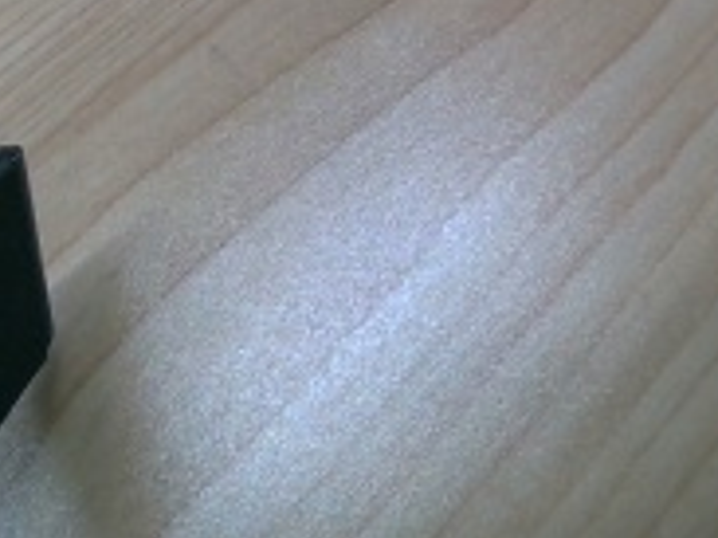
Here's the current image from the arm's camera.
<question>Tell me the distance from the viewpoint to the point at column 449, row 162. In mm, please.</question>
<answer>107 mm</answer>
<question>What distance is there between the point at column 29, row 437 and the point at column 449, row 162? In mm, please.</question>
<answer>59 mm</answer>
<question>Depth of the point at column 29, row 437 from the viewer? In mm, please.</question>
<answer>100 mm</answer>
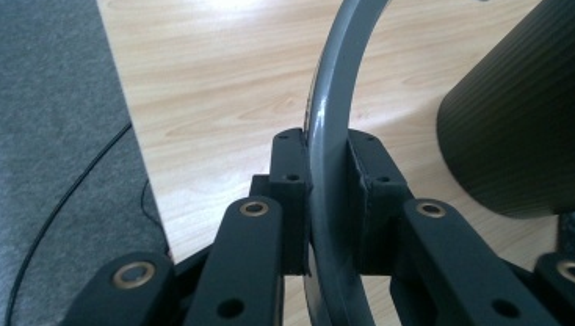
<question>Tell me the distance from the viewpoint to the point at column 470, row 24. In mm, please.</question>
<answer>504 mm</answer>
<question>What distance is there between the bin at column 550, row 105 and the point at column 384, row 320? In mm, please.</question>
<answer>242 mm</answer>
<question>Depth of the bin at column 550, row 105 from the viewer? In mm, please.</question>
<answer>272 mm</answer>
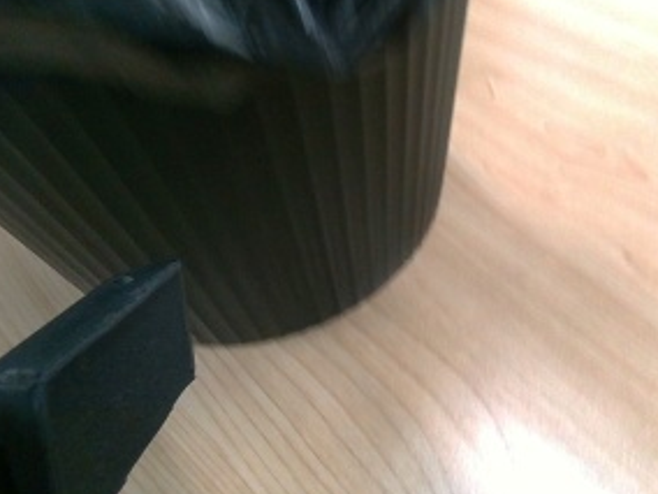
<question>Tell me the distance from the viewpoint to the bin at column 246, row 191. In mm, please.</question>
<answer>142 mm</answer>
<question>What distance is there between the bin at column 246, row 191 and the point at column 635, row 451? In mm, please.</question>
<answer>162 mm</answer>
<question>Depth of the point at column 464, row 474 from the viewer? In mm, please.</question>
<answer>174 mm</answer>
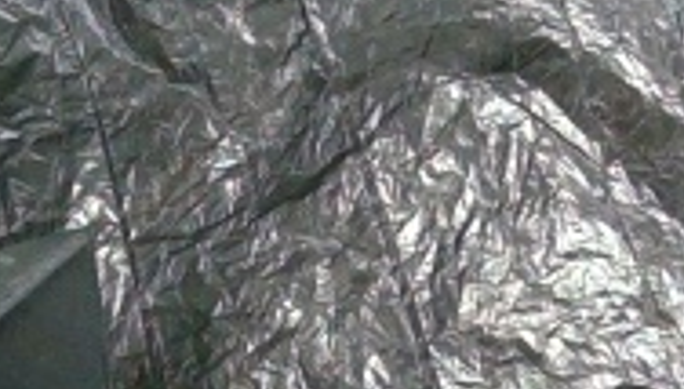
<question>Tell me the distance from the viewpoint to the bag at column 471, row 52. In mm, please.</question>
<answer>130 mm</answer>
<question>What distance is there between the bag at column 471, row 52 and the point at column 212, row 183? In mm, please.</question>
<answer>47 mm</answer>
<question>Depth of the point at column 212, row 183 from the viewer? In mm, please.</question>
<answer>123 mm</answer>
